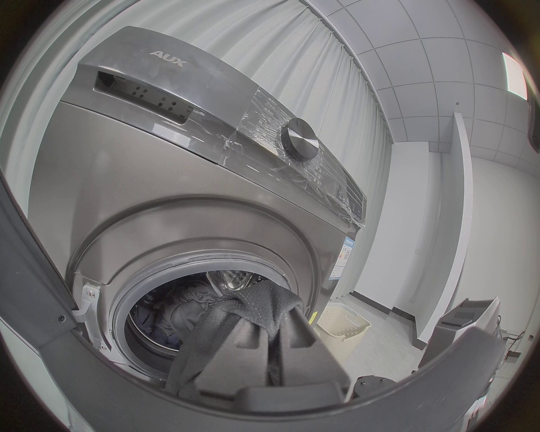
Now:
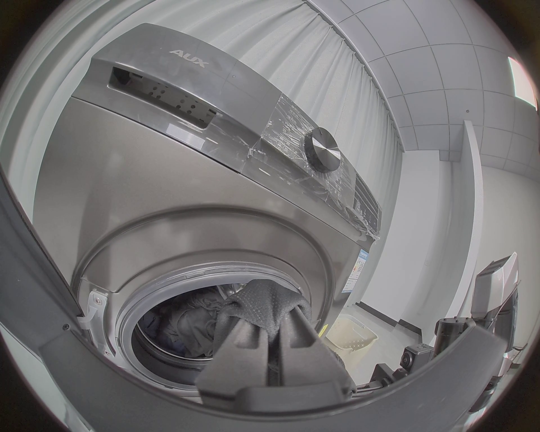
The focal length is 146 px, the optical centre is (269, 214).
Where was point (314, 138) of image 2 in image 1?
[290, 128]
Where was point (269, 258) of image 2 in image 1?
[252, 245]
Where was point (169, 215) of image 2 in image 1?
[153, 207]
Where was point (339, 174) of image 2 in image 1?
[318, 163]
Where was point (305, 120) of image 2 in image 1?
[283, 112]
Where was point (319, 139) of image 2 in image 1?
[296, 129]
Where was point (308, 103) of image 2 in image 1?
[295, 95]
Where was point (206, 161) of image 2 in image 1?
[185, 154]
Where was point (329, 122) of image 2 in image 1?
[315, 115]
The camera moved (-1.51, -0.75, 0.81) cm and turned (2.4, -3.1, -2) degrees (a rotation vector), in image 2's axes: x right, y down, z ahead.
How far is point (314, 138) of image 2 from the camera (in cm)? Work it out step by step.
Same point in image 1: (290, 128)
Lens distortion: too large to triangulate
Estimated depth ≈ 16.0 cm
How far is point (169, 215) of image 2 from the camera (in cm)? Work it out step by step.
Same point in image 1: (153, 207)
Lens distortion: too large to triangulate
Estimated depth ≈ 12.0 cm
